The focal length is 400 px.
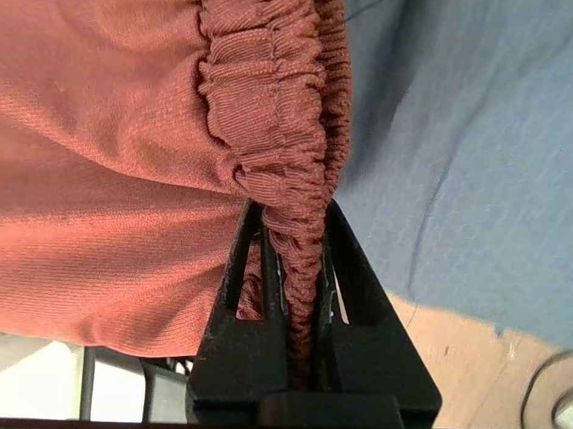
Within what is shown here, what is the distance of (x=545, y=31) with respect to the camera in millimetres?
135

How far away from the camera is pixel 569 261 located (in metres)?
0.17

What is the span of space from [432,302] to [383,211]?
5.6cm

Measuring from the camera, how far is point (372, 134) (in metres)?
0.16

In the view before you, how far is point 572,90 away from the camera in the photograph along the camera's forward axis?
142 millimetres

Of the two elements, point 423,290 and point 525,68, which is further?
point 423,290

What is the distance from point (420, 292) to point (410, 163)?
0.229ft

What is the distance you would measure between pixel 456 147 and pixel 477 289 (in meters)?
0.07

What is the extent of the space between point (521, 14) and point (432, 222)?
83 millimetres

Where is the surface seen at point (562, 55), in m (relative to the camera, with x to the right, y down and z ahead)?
(0.092, -0.053, 0.138)

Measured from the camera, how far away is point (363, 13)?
0.480 ft

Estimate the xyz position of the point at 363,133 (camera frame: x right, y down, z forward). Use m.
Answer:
(0.031, -0.033, 0.165)

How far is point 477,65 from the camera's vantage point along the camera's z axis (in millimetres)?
144

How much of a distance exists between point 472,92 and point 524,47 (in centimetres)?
2.0

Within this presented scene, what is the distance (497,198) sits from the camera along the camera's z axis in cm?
16.5

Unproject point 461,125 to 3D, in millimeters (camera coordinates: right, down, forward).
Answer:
(66, -34, 155)

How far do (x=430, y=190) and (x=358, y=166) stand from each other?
0.03 m

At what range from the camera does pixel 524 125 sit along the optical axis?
0.15 m

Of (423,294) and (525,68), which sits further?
(423,294)

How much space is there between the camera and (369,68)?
153mm
